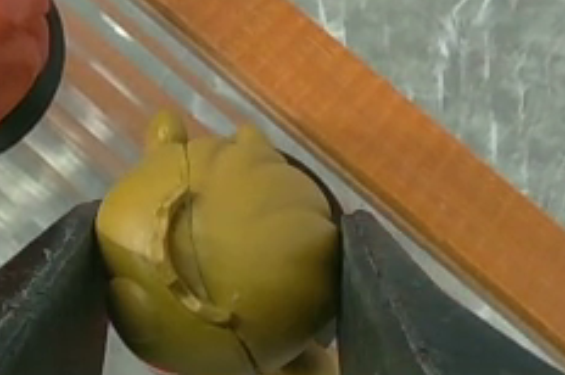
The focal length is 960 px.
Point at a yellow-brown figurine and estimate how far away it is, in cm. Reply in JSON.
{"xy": [217, 234], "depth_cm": 11.6}
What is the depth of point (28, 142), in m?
0.187
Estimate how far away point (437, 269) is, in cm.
18.6
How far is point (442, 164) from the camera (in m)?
0.187
